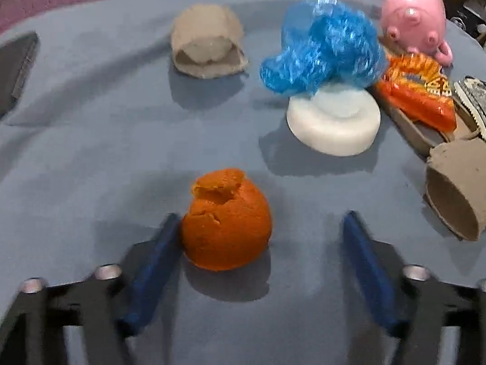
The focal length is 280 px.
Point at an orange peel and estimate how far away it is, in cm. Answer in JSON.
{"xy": [227, 221], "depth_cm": 10.3}
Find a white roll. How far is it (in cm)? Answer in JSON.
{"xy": [334, 123], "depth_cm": 15.6}
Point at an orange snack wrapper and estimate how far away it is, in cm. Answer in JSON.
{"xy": [416, 89], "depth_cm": 17.7}
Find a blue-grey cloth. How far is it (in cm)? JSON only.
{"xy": [79, 176], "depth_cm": 13.4}
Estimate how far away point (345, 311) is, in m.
0.10
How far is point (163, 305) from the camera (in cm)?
9.8
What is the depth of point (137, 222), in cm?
12.2
